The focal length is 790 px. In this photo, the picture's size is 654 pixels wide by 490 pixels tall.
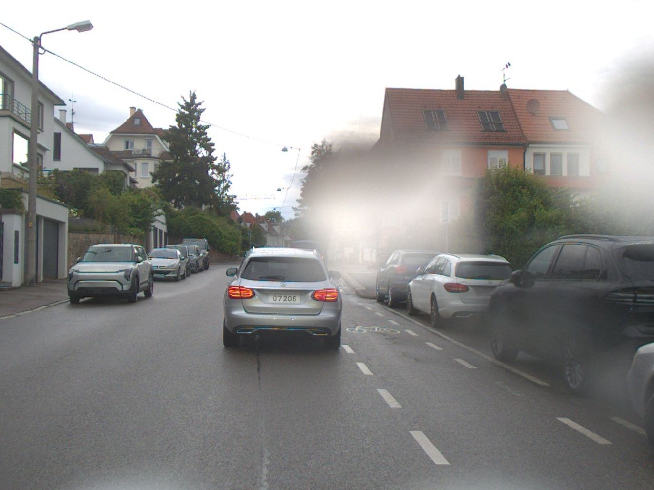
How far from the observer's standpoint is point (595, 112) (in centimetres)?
5909

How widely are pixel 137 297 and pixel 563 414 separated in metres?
16.1

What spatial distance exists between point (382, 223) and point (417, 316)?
42.3 m

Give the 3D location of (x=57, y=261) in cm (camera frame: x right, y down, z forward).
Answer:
(-1115, 64, 3226)

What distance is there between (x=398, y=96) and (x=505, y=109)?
7956mm

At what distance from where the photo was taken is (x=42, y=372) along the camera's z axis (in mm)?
9841

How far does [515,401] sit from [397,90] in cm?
5349

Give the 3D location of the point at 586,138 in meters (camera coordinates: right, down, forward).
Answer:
(18.37, -7.22, 56.64)

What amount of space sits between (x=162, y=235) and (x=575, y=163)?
31.9 m

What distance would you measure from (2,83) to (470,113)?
32.5 m

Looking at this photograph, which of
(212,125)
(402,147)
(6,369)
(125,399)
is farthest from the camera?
(212,125)

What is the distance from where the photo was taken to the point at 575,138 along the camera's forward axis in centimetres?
5659

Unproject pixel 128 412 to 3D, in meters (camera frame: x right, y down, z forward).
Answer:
(-1.86, 1.50, 7.33)

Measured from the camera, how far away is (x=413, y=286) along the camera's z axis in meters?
18.6

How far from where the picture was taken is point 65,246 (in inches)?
1276

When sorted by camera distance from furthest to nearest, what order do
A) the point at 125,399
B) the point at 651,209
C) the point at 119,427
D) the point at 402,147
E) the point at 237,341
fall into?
the point at 402,147
the point at 651,209
the point at 237,341
the point at 125,399
the point at 119,427

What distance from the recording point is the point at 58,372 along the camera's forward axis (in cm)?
965

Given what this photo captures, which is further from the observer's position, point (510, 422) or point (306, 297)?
point (306, 297)

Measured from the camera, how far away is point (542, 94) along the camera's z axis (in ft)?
199

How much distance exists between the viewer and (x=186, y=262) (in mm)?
36849

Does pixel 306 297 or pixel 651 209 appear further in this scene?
pixel 651 209

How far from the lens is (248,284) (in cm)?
1075

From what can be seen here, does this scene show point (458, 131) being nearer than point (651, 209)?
No
